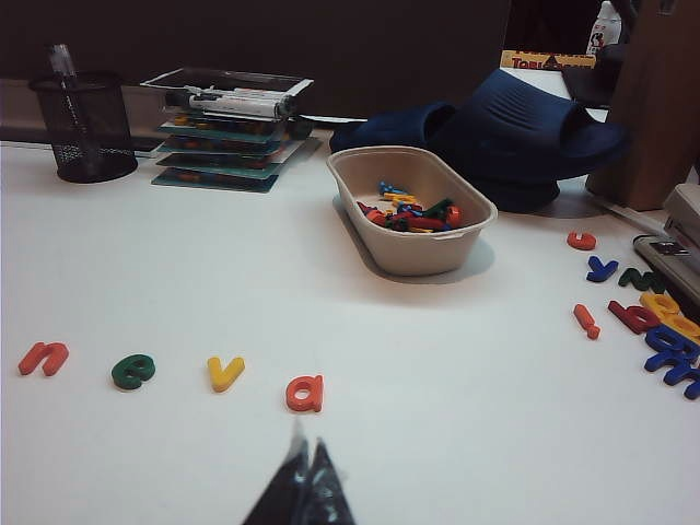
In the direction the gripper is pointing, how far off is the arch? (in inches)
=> approximately 6.7 in
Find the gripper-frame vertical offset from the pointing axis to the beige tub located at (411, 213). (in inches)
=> 4.4 in down
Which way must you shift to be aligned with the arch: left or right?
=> left
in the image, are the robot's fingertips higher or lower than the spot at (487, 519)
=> higher
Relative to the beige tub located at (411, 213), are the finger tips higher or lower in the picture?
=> lower
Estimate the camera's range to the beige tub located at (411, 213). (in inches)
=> approximately 17.3 in
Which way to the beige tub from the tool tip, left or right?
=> right
